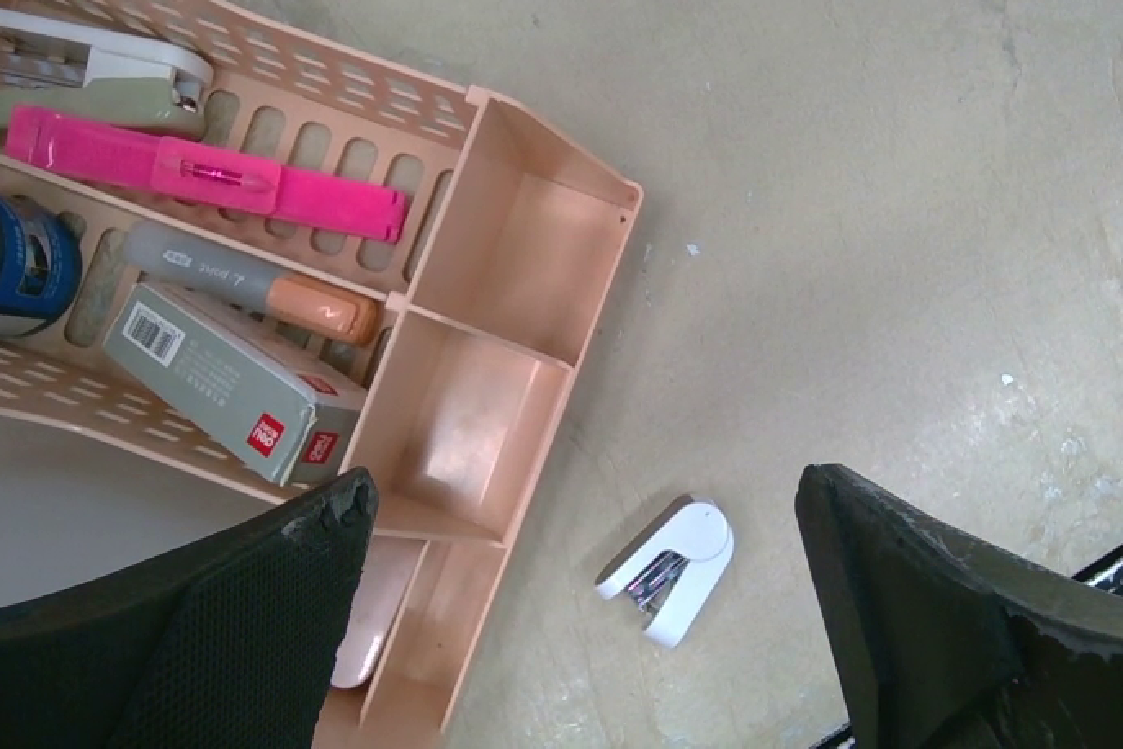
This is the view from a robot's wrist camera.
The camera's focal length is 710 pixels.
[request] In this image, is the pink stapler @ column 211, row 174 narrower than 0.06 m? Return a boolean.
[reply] True
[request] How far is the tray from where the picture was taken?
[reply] Close to 0.335 m.
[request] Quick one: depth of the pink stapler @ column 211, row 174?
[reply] Depth: 0.303 m.
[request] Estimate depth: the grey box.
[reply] I'd estimate 0.258 m.
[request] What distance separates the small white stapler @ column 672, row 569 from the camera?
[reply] About 0.312 m.
